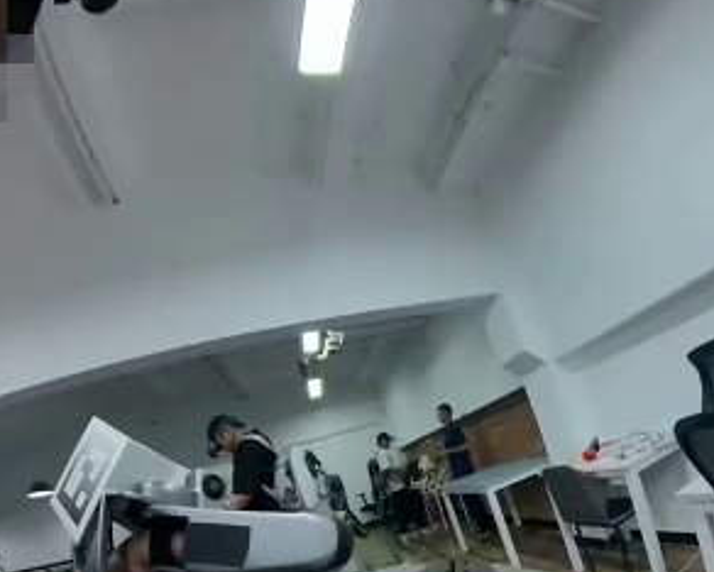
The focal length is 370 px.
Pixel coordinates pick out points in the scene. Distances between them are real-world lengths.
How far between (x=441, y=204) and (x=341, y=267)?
3.333 ft

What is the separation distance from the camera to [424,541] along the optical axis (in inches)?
146.52

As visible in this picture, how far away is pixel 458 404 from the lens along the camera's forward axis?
4.008 meters

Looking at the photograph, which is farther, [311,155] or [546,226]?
[311,155]

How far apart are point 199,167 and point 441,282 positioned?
1893 mm

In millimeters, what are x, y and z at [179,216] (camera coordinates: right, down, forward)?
(-1241, -511, 2671)

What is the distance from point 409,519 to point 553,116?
15.865ft

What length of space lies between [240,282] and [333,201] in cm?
90.0

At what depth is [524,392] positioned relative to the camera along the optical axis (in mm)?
2922

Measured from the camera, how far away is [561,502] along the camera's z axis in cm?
164.1

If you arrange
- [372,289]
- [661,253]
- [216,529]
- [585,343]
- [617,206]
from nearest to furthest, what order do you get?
[216,529], [661,253], [617,206], [585,343], [372,289]

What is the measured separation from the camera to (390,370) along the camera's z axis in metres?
5.672

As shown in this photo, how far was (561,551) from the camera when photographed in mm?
2005

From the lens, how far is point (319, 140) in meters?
2.584

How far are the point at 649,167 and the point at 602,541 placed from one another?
8.155 ft

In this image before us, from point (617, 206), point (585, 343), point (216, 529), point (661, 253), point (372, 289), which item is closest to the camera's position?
point (216, 529)

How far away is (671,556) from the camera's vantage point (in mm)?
1224

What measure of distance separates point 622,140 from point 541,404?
1913 millimetres

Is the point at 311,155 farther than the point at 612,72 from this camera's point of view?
Yes

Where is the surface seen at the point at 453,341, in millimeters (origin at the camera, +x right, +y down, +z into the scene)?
(1041, 585, 3925)

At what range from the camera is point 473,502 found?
3.546m

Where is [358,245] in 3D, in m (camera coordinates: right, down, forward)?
(0.005, -0.287, 2.724)

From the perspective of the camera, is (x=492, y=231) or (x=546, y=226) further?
(x=492, y=231)
